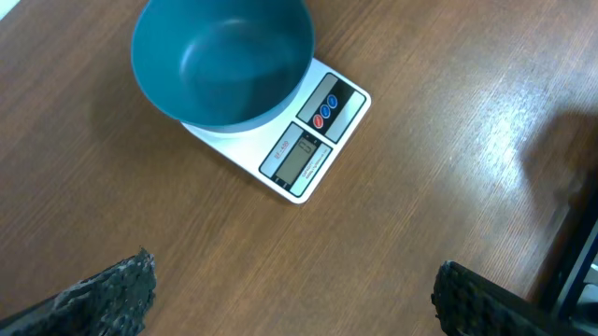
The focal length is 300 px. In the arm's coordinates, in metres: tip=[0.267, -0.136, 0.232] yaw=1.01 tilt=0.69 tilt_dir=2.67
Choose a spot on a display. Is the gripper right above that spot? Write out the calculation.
Display: pixel (297, 158)
Going straight down, the gripper lands at: (313, 250)
Gap right in the image ≈ -0.017 m
Gap up in the image ≈ 0.099 m
Image right, in the arm's axes = (cos(yaw), sin(yaw)) = (cos(1.01), sin(1.01)) = (0.532, 0.847)
Image up, in the arm's axes = (-sin(yaw), cos(yaw)) = (-0.847, 0.532)
Move = gap right × image right + gap up × image up = -0.017 × (0.532, 0.847) + 0.099 × (-0.847, 0.532) = (-0.093, 0.038) m
New position = tip + move = (0.267, -0.136) + (-0.093, 0.038) = (0.174, -0.098) m
Distance to move = √((-0.093)² + 0.038²) = 0.100 m
Lined up (within 0.02 m)? 0.100 ≥ 0.02, so no
